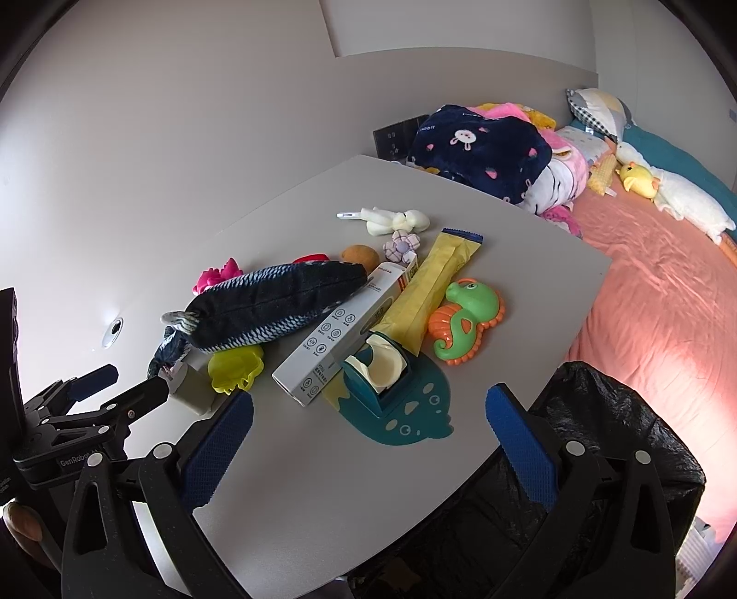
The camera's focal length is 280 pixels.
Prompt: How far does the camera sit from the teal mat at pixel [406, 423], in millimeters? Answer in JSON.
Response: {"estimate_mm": 191}

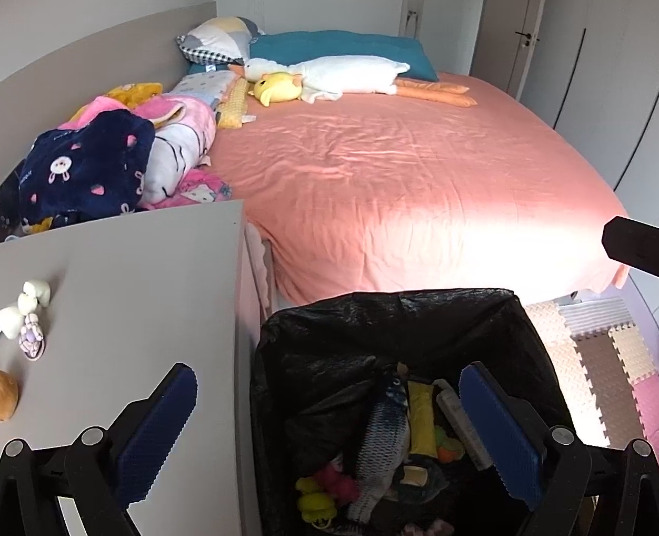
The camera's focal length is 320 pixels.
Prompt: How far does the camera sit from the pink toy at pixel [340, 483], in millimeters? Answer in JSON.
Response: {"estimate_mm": 376}

